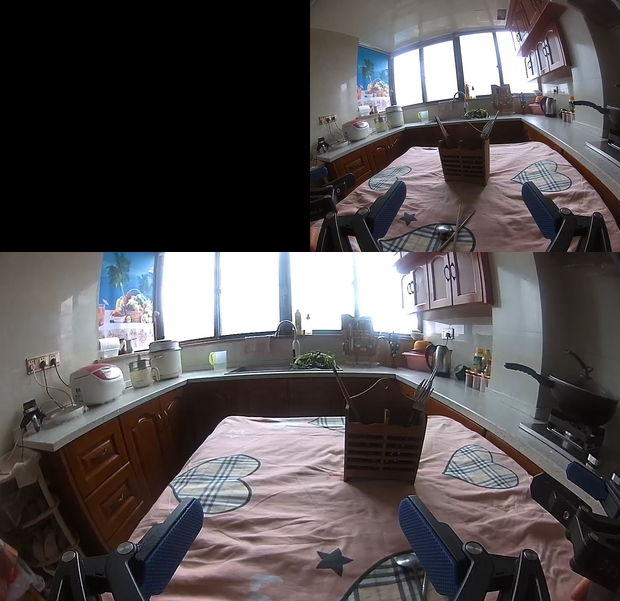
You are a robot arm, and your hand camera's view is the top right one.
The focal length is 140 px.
### Please compute the straight-line distance between the wooden slatted utensil holder near 466,161 and the metal spoon near 443,231.
[a] 0.141 m [b] 0.330 m [c] 0.216 m [d] 0.092 m
c

### Is the wooden slatted utensil holder near 466,161 nearer the camera than the surface at 390,91, or is it the reverse?
[a] the surface at 390,91 [b] the wooden slatted utensil holder near 466,161
b

### Which is nearer to the camera, would you say: the surface at 362,154 or the metal spoon near 443,231?
[a] the surface at 362,154 [b] the metal spoon near 443,231
b

### How far away does the surface at 459,144 sit from the point where this was shot?
[a] 0.122 m [b] 0.181 m [c] 0.267 m [d] 0.395 m
d

### Which object, the surface at 434,235 or the surface at 413,131, has more distance to the camera?
[a] the surface at 413,131 [b] the surface at 434,235
a

### Which one's further back, the surface at 416,93 or the surface at 509,246?
[a] the surface at 416,93 [b] the surface at 509,246
a

